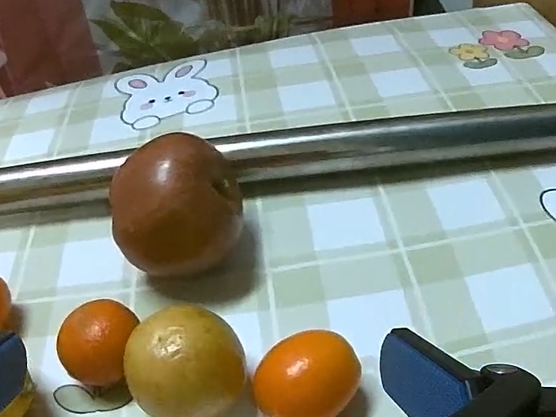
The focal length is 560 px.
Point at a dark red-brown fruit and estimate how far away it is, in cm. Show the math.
Position in the image: (175, 204)
Edge pixels: (170, 133), (182, 276)
Apparent size = sqrt((182 - 170)**2 + (276 - 133)**2) = 144 px
Actual size ~ 6.3 cm
Distance = focal length * actual size / apparent size = 560 * 6.3 / 144 = 24.5 cm
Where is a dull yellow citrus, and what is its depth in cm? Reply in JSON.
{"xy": [185, 366], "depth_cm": 19.0}
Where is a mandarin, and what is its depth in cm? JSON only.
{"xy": [306, 381], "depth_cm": 18.3}
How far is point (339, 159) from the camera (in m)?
0.284
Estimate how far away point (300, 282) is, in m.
0.253
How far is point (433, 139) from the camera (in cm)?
27.6
